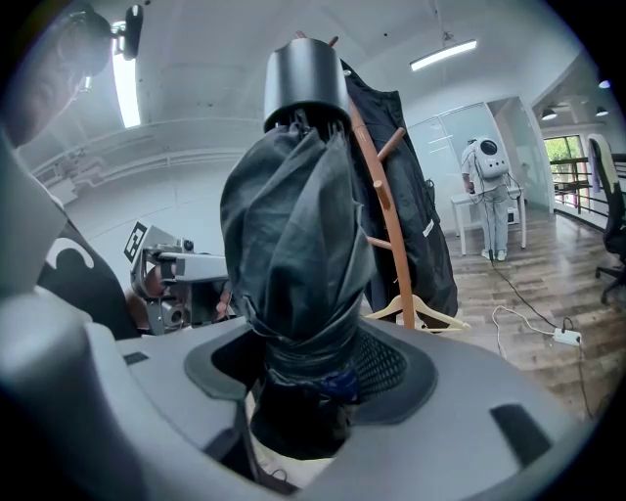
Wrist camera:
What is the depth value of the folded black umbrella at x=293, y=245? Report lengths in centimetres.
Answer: About 6.4 cm.
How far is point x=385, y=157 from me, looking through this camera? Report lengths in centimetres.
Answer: About 30.1 cm.
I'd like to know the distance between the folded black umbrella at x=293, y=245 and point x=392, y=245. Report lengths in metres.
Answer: About 0.355 m.
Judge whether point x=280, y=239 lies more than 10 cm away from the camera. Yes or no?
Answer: No.
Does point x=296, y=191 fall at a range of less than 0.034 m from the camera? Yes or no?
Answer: No.
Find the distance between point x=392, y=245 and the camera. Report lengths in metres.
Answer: About 0.350 m.
